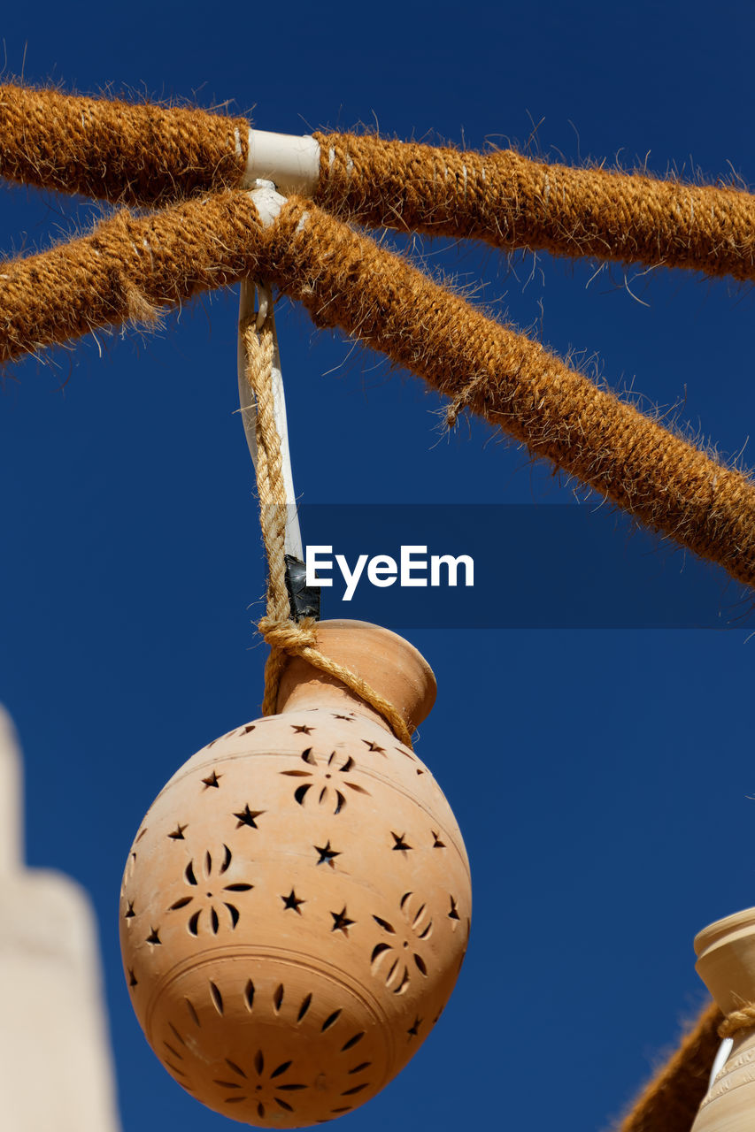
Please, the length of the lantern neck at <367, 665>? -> Probably 0.11 meters.
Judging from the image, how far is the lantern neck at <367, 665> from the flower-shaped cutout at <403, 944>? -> It comes to 0.29 meters.
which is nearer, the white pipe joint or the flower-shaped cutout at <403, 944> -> The flower-shaped cutout sits closer.
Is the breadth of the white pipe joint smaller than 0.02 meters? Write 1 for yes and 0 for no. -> 0
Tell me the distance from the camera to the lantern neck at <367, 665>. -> About 1.35 meters from the camera.
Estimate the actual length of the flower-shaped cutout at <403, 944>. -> 0.06 meters or so.
